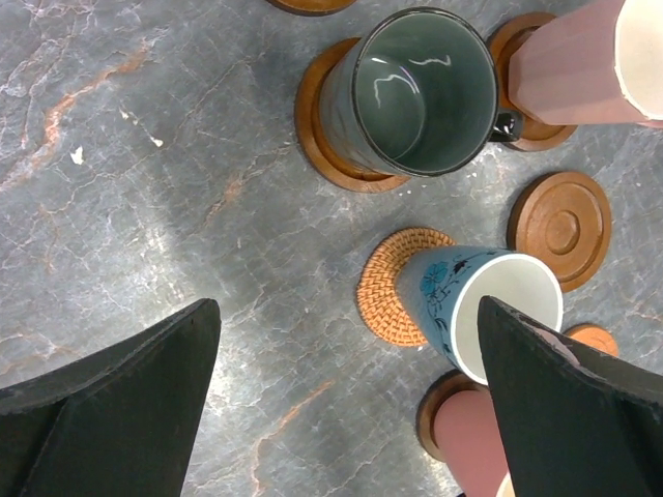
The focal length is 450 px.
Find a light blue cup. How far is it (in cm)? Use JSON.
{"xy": [450, 274], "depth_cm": 26.9}
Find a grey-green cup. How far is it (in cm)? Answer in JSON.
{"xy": [413, 118], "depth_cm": 32.8}
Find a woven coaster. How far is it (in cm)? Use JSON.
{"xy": [382, 313], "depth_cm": 35.8}
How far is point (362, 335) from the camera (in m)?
0.362
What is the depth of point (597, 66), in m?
0.261
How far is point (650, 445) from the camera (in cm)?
6.3
